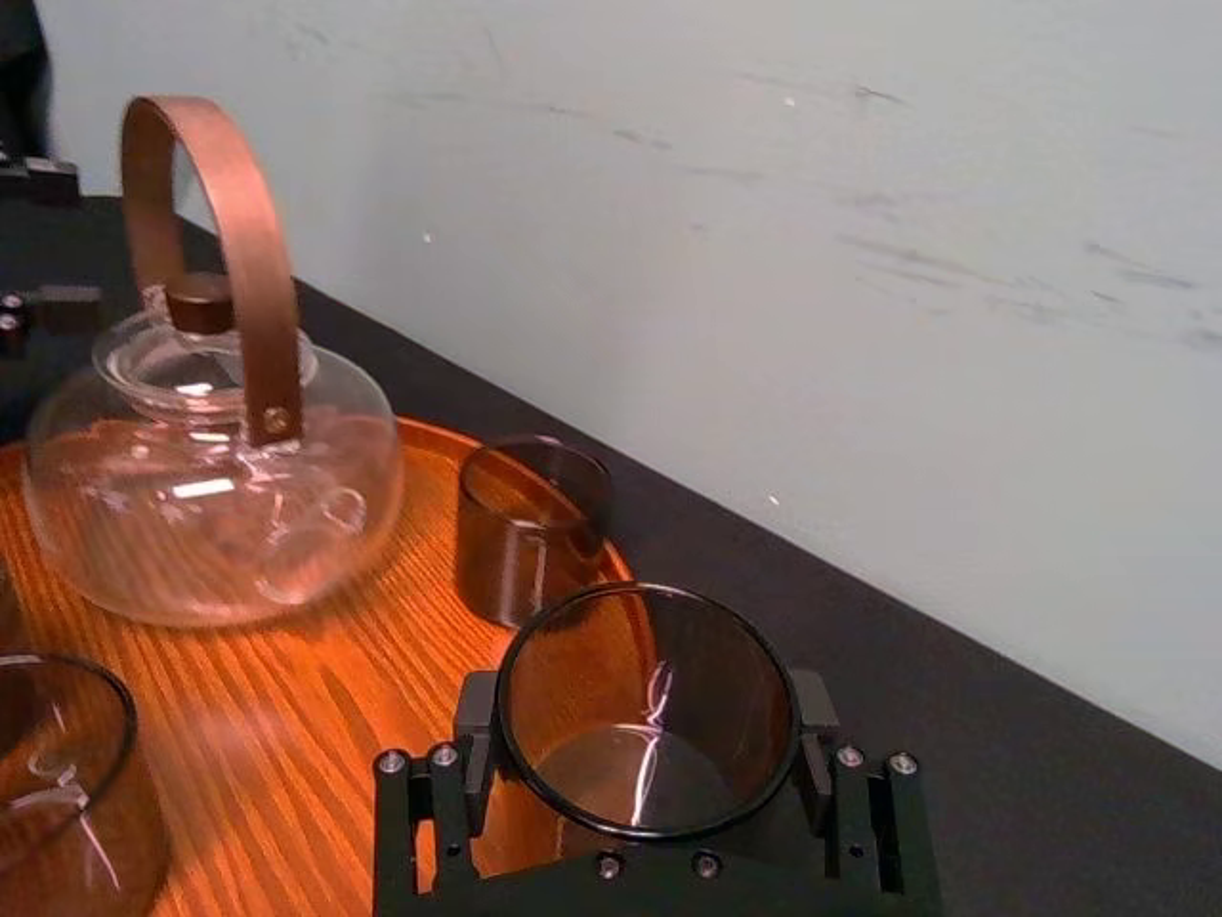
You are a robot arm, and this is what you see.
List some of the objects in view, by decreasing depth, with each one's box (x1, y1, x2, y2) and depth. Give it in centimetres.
glass teapot: [25, 97, 403, 627]; 26.4 cm
round wooden tray: [0, 420, 512, 917]; 26.0 cm

